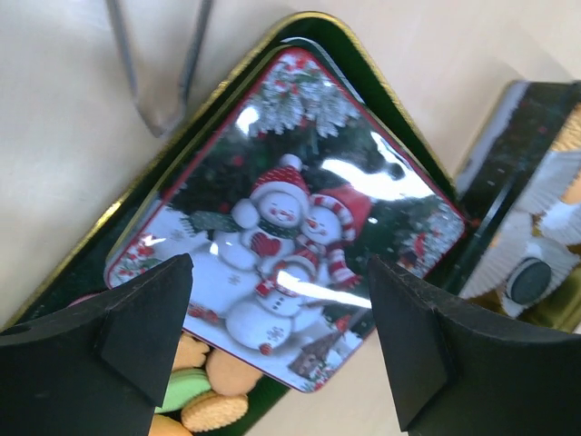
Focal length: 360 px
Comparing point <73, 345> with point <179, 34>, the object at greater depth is point <179, 34>.
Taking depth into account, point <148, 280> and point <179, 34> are 13.0 centimeters apart.
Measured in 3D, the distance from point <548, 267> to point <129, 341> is 35.1 centimeters.
